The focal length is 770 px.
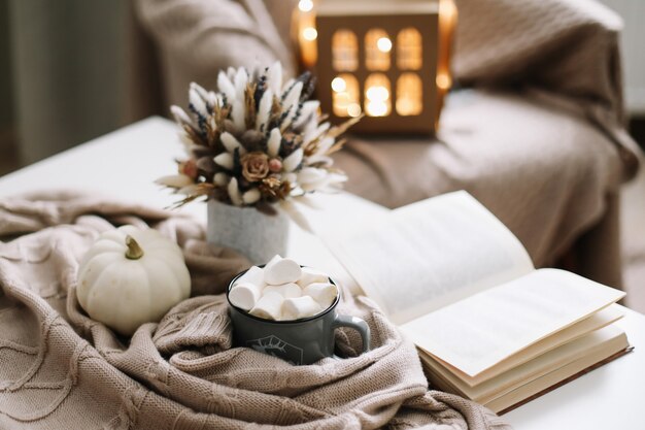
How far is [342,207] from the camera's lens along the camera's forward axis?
49.5 inches

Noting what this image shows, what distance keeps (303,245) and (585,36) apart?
3.34 feet

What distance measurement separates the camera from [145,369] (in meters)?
0.76

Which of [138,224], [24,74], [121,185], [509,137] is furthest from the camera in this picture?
[24,74]

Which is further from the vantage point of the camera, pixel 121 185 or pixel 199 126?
pixel 121 185

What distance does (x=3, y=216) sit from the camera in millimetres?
1098

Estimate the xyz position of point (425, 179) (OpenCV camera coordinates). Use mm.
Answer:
(219, -75, 1643)

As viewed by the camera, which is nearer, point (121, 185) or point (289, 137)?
point (289, 137)

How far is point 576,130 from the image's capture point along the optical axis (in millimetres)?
1774

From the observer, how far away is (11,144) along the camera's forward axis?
3.13 meters

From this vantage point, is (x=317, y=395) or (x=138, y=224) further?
(x=138, y=224)

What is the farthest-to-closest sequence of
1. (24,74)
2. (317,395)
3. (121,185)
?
(24,74), (121,185), (317,395)

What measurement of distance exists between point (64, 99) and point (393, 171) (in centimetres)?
164

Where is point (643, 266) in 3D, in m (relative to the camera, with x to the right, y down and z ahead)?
(0.97, 0.16, 2.32)

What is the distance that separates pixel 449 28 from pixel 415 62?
0.33 feet

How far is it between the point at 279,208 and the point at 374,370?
29 cm

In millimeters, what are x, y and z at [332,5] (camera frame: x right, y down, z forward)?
(21, -445, 1634)

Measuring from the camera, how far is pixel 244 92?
927 millimetres

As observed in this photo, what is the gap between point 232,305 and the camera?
78cm

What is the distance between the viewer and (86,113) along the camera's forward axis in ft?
9.53

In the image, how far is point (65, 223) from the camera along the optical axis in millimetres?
1117

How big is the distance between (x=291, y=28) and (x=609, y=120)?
2.62ft

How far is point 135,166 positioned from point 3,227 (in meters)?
0.34
